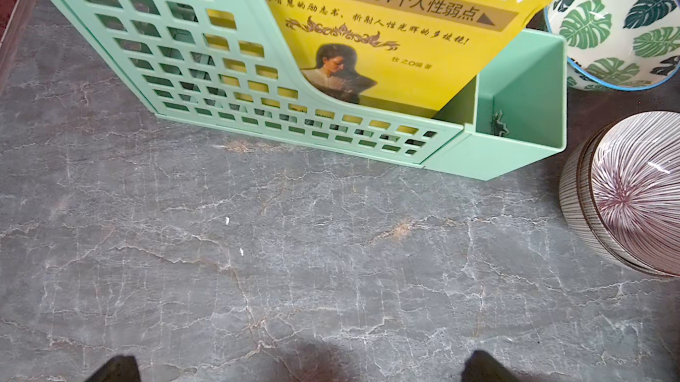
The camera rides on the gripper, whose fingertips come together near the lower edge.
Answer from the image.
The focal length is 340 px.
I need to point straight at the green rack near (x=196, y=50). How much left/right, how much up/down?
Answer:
Left: 6.1 centimeters, up: 6.0 centimeters
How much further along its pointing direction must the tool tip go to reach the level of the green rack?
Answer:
~15.2 centimeters
